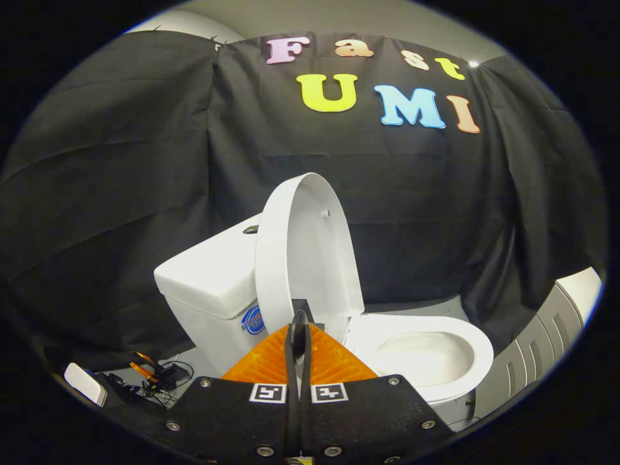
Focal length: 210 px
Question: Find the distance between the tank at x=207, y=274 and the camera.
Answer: Roughly 18.7 cm.

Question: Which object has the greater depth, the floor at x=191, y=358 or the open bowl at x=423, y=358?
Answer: The floor.

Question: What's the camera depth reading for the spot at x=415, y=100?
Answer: Roughly 84.4 cm.

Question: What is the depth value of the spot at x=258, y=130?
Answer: Roughly 91.5 cm.

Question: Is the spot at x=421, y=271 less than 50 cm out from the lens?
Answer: No.

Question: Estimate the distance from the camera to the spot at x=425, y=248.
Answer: Roughly 101.6 cm.

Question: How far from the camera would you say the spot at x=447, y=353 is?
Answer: Roughly 38.0 cm.

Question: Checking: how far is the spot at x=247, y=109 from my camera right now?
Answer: Roughly 87.7 cm.

